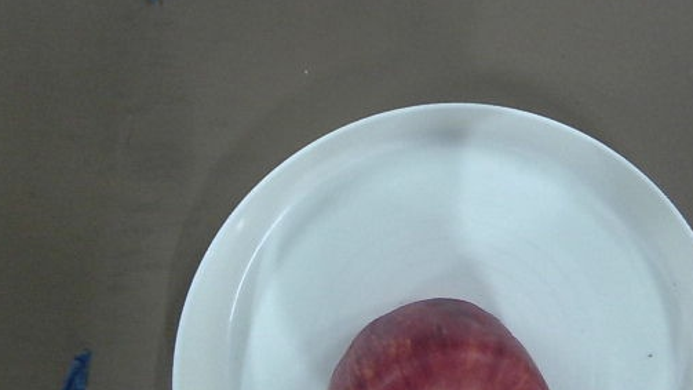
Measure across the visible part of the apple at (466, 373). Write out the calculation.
Actual size ≈ 6.2 cm
Edges: (332, 373), (540, 373)
Size in the image = 540 − 332 = 208 px
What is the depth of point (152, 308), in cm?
23.1
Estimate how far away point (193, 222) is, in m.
0.231
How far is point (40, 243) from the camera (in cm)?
23.1
